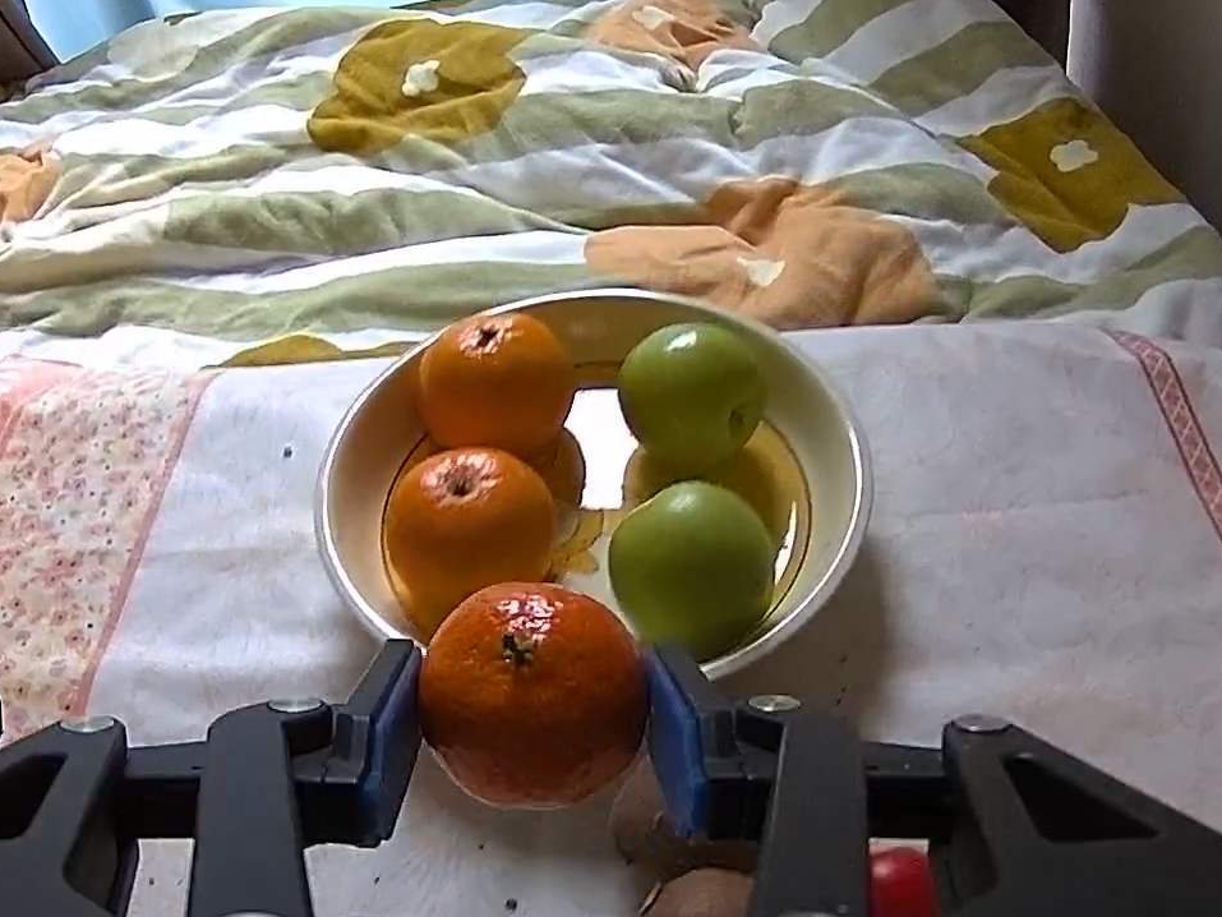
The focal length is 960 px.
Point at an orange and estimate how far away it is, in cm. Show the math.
Pixel: (529, 680)
Edge pixels: (533, 584), (533, 805)
Apparent size = 805 - 584 = 221 px
True size ≈ 3.1 cm
Depth = focal length × true size / apparent size = 960 × 3.1 / 221 = 13.5 cm
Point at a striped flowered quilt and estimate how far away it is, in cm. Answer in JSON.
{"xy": [834, 138], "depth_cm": 83.3}
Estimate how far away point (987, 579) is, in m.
0.32
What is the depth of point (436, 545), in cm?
31.0
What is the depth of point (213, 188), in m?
0.98
